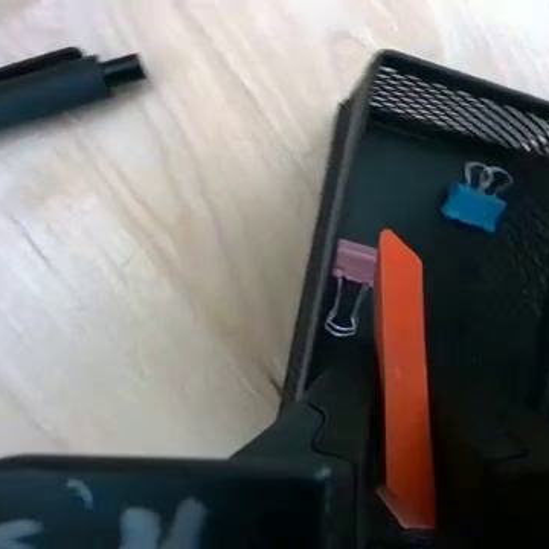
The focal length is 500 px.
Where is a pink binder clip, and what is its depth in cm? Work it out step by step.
Position in the image: (349, 267)
Endpoints: (343, 336), (358, 244)
Apparent size = √((358 − 343)² + (336 − 244)²) = 93 px
Real size ≈ 2.5 cm
Depth = focal length × real size / apparent size = 500 × 2.5 / 93 = 13.4 cm
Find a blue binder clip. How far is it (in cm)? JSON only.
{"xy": [473, 199], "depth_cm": 13.9}
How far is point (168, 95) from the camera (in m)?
0.127
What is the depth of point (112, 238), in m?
0.125
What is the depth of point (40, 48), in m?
0.121
